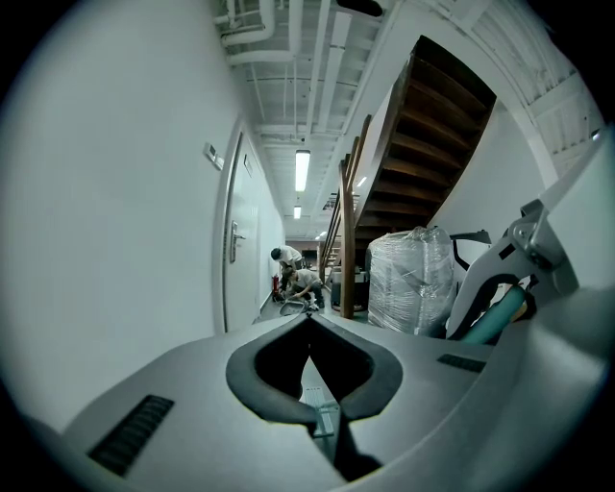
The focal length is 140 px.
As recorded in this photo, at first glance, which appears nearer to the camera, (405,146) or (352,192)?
(405,146)

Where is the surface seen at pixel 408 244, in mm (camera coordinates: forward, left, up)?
(1197, -948, -34)

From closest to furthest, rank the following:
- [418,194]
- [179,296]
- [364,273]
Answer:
1. [179,296]
2. [418,194]
3. [364,273]

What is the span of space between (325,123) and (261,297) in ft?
10.583

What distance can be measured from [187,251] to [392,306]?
1.780 meters

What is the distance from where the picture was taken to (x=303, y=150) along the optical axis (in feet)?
7.116

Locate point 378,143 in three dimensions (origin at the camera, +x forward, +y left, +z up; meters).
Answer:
(1.550, -0.906, 1.253)

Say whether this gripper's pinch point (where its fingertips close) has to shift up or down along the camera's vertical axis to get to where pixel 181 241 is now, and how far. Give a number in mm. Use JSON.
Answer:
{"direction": "up", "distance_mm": 49}

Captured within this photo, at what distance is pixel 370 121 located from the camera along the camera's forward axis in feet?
5.025

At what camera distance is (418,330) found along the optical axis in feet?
3.233

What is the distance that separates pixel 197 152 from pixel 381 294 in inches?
81.50

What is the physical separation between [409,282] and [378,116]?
2.036 meters

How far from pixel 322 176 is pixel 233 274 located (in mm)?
3054

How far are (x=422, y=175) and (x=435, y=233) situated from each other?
1.091 m

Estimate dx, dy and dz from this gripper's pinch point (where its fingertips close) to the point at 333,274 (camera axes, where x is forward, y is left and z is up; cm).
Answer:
(269.4, -51.3, -61.0)

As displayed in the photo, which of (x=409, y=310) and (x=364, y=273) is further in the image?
(x=364, y=273)

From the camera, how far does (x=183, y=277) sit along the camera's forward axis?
27.19 inches

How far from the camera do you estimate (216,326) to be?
3.305 ft

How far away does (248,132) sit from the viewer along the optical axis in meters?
1.507

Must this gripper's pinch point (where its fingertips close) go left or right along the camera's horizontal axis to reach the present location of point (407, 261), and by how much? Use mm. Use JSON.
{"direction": "right", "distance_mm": 933}

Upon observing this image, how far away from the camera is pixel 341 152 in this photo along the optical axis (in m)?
2.337

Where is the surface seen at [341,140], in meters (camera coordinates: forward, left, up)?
(2.057, -0.554, 1.636)

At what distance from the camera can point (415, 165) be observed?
1.634 metres

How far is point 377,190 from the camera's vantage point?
72.80 inches

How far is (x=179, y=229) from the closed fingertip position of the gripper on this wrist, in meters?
0.943

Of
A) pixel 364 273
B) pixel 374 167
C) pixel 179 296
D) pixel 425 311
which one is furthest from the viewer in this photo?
pixel 364 273

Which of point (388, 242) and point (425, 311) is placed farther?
point (388, 242)
